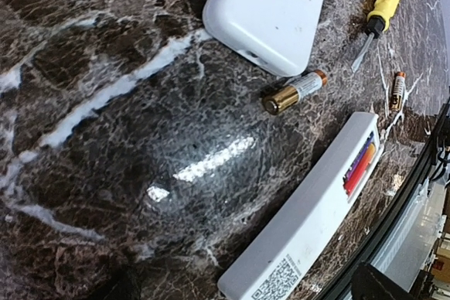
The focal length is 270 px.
Input: how far is the broad white rounded remote near (267,9) in front of gripper along the direction its pointing
Use inches.
Output: 2
Input: how far is the yellow-handled screwdriver in front of gripper along the direction its pointing
Use inches.
Output: 5
Input: In the eye-in-hand camera, how far vertically is the yellow-handled screwdriver from the gripper's approach line, in inches?
Output: up by 4
Input: Tell the distance of the fingers tips to the slim white QR-labelled remote near (301,242). Use inches.
Output: 2
Input: My fingers vs the gold-and-copper cylindrical battery: how far apart, left to right, in inches?
Output: right by 1
Input: Tell me whether the broad white rounded remote near (267,9) is above or below the gripper axis in the wrist view, and how far. Use inches.
Output: up by 4
Input: What up/down adjustment of the end effector, in its own frame, centers it on the gold-and-copper cylindrical battery, in inches?
Output: up by 2
